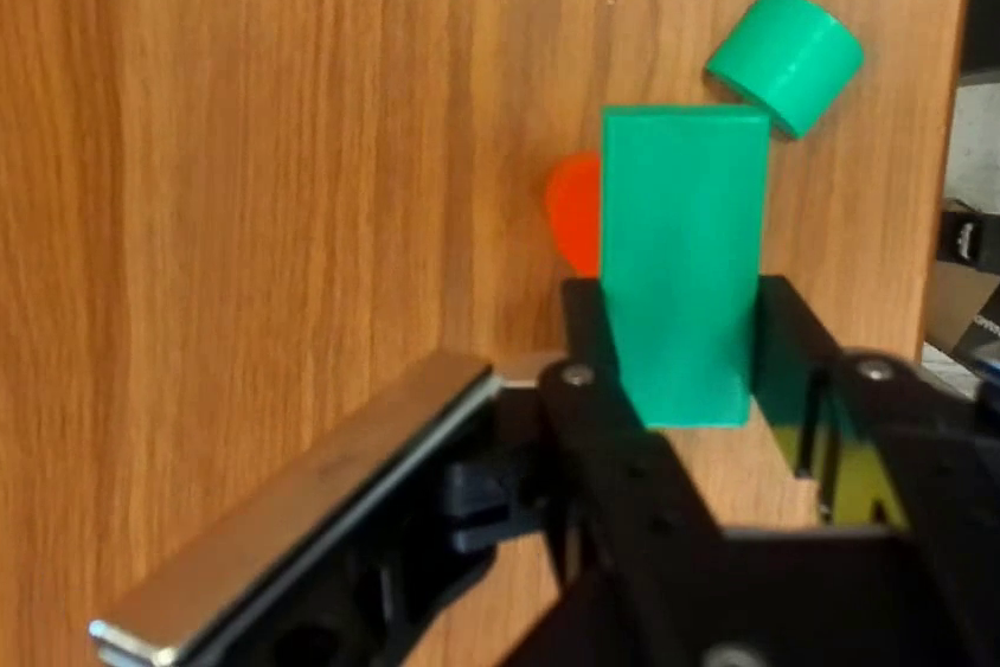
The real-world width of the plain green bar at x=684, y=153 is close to 0.029 metres.
